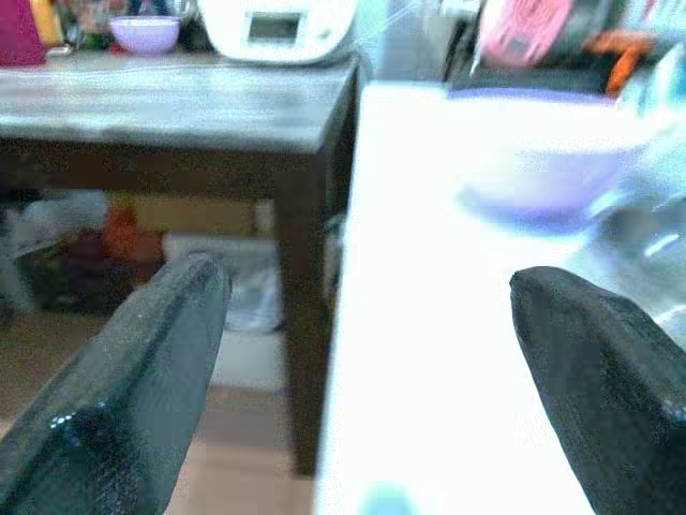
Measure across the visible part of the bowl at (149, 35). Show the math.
Actual size ≈ 13.0 cm
Endpoints: (113, 35), (178, 35)
Size in the image = 178 − 113 = 65 px
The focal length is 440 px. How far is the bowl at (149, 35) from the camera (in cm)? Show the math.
Distance = focal length × actual size / size in the image = 440 × 13.0 / 65 = 88.0 cm
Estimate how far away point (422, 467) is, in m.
0.140
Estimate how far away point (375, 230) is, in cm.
27.8
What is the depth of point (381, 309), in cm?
20.9
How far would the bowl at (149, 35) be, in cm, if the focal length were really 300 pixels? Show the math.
Distance = focal length × actual size / size in the image = 300 × 13.0 / 65 = 60.0 cm
